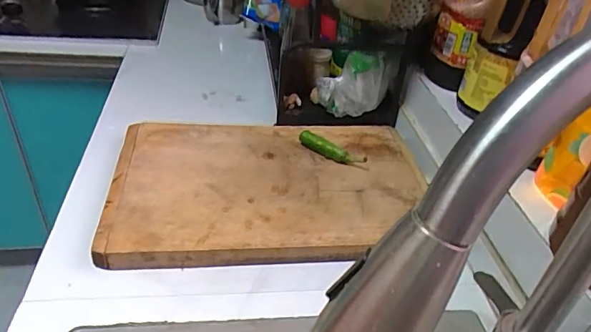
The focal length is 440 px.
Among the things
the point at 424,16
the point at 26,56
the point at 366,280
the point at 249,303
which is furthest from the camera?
the point at 26,56

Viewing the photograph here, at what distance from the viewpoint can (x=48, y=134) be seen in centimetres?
117.5

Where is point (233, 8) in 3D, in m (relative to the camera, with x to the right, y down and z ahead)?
(-0.164, -0.418, 1.175)

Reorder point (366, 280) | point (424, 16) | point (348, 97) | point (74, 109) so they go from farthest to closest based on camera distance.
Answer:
point (74, 109)
point (348, 97)
point (424, 16)
point (366, 280)

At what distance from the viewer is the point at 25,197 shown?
1296 mm

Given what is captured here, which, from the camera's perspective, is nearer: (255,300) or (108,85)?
(255,300)

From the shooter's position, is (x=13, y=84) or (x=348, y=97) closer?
(x=348, y=97)

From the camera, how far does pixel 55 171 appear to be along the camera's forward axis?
4.125ft

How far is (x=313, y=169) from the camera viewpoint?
0.677 meters

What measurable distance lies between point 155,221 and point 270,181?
0.170 m

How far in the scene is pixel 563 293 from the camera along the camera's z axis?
0.343 metres

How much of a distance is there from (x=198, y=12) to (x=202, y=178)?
81.7cm

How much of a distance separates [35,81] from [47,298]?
29.12 inches

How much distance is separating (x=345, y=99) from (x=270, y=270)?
0.368 m

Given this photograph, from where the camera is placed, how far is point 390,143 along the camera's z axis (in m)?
0.751

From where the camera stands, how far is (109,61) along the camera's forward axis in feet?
3.191

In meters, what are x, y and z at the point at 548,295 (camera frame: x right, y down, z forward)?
(0.200, 0.102, 0.351)

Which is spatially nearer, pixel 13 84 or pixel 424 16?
pixel 424 16

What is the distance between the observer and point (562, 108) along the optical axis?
0.572 ft

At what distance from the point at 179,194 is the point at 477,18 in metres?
0.539

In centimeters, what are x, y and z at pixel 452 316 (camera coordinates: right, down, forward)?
(18.5, 17.8, 52.3)

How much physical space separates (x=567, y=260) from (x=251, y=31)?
992 mm

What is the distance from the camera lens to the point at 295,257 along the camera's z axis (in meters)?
0.555
